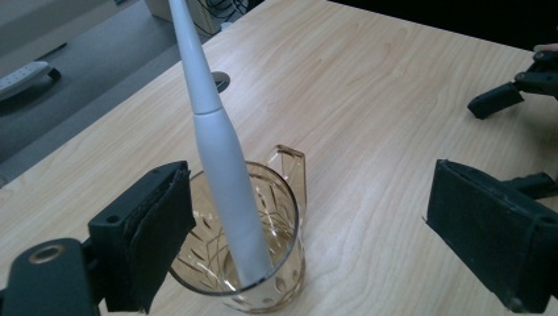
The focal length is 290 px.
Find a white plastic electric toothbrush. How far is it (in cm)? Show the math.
Location: (220, 149)
Edges: (198, 146), (235, 134)
Apparent span = sqrt((235 - 198)**2 + (146 - 134)**2) = 39 px
Actual span ~ 2.0 cm
Distance = focal length * actual span / apparent span = 290 * 2.0 / 39 = 14.9 cm
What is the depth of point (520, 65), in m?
0.325
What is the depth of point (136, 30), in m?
1.598
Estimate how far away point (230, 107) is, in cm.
35.0
